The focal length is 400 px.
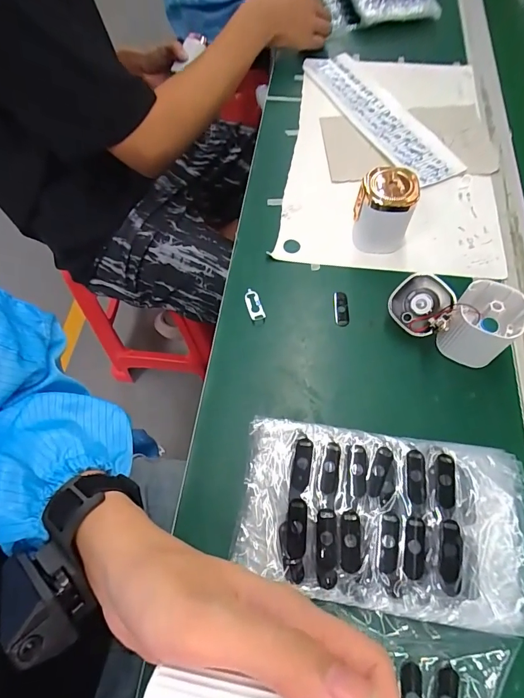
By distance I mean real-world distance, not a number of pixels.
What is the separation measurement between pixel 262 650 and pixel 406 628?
7.66 inches

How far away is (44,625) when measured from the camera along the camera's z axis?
7.86 inches

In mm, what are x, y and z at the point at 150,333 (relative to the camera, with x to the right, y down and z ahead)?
(-322, -46, 1147)

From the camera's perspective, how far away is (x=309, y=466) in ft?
1.029

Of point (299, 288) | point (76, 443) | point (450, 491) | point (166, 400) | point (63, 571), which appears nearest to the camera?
point (63, 571)

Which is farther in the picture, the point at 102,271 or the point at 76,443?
the point at 102,271

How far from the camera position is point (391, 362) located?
38.8cm

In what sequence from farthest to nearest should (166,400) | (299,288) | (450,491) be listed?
(166,400) > (299,288) > (450,491)

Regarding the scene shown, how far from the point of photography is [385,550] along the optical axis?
28.6 cm

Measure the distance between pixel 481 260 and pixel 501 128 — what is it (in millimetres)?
232

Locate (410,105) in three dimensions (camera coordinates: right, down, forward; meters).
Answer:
(0.207, -0.339, 0.551)

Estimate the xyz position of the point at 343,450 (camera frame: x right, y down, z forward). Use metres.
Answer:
(0.066, 0.082, 0.321)

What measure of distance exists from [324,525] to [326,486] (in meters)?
0.028

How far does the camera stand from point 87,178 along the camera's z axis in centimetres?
60.8

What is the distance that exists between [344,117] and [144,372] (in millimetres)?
912

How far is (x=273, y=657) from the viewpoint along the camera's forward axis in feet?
0.469

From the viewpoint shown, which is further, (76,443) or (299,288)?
(299,288)

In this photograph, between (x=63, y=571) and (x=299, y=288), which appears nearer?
(x=63, y=571)

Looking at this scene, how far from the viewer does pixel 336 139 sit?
53.4 cm

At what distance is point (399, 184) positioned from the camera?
40.8 centimetres

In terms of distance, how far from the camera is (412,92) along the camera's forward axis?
1.842ft

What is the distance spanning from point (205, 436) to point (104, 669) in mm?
262

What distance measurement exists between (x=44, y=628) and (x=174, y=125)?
0.567 metres
